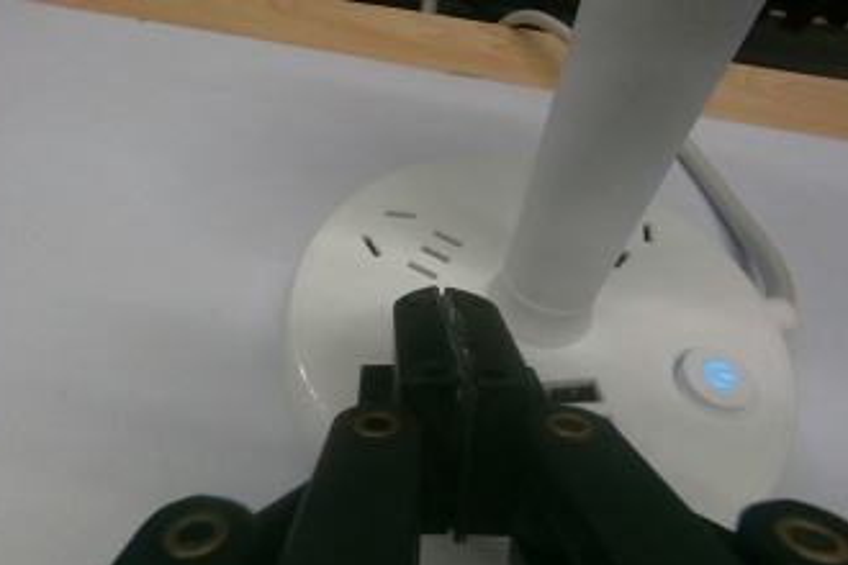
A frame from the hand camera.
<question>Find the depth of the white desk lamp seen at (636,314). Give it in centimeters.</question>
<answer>About 13.1 centimeters</answer>
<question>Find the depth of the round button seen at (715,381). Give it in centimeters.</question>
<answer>About 11.9 centimeters</answer>
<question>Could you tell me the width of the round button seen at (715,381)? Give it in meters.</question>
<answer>About 0.017 meters</answer>
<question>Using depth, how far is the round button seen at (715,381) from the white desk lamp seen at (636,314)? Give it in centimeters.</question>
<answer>About 2.2 centimeters</answer>
